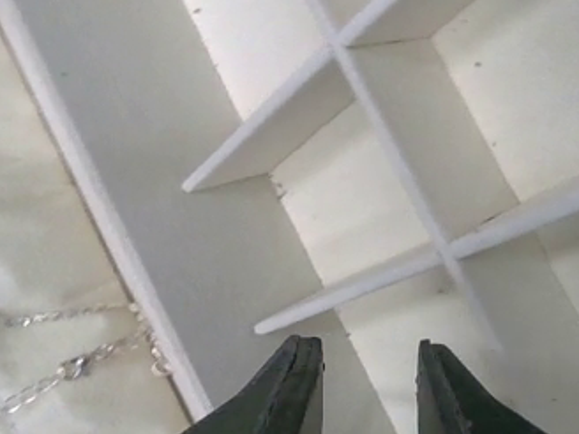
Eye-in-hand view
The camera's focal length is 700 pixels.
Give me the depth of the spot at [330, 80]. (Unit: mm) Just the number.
180
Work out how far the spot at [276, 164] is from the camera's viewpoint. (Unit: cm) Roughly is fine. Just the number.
24
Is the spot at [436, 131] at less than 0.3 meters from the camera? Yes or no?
yes
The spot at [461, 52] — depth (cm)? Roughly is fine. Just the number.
18
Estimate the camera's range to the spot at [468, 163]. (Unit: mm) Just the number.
169
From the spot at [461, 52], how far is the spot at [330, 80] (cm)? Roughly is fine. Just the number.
3
